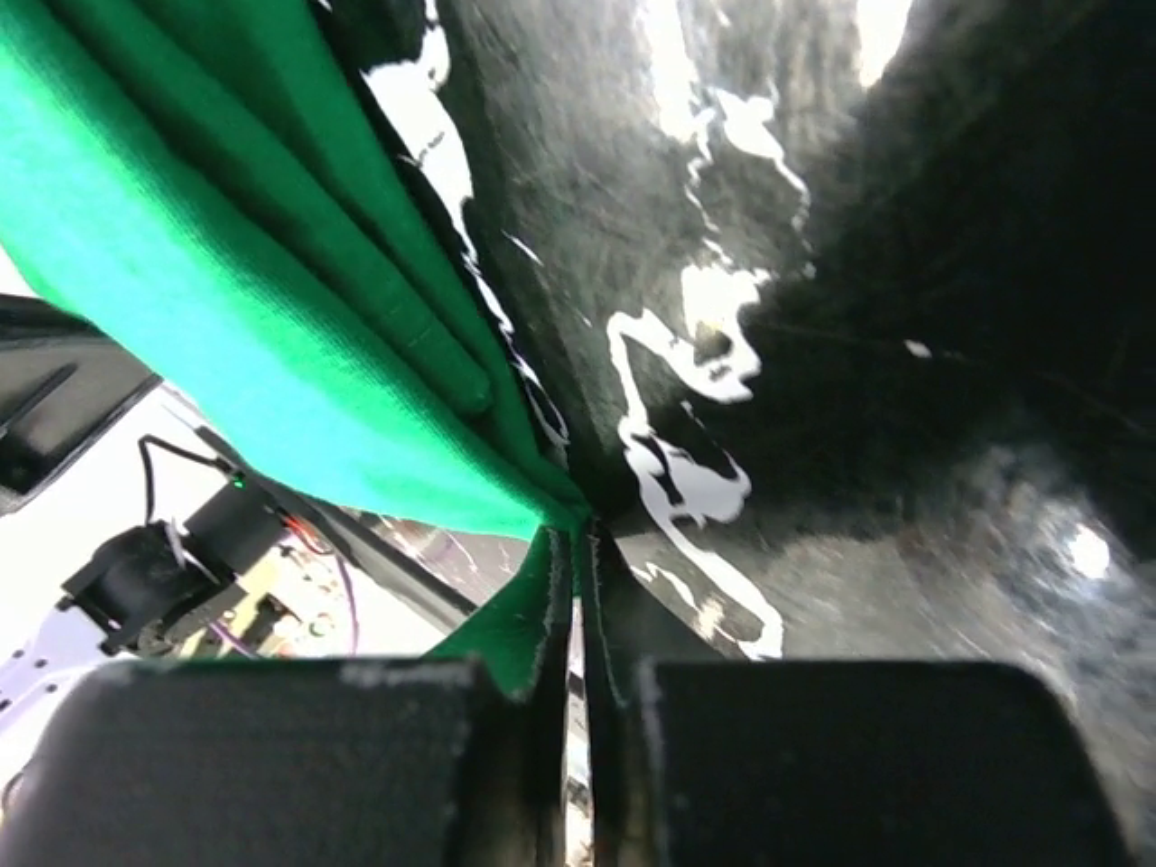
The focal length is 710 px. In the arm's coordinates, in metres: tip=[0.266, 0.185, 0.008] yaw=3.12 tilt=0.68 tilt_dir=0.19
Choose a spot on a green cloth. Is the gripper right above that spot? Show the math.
Green cloth: at (206, 199)
Going straight down, the gripper lands at: (589, 518)
Offset right in the image: about -0.037 m
Offset up in the image: about 0.082 m
Image right, in the arm's axes = (cos(yaw), sin(yaw)) = (cos(3.12), sin(3.12)) = (-1.000, 0.022)
Image up, in the arm's axes = (-sin(yaw), cos(yaw)) = (-0.022, -1.000)
Move = offset right * image right + offset up * image up = -0.037 * (-1.000, 0.022) + 0.082 * (-0.022, -1.000) = (0.035, -0.083) m
Goal = tip + move = (0.266, 0.185) + (0.035, -0.083) = (0.301, 0.102) m
Length of the move = sqrt(0.035^2 + (-0.083)^2) = 0.090 m
Lined up (within 0.02 m)? 0.090 >= 0.02, so no
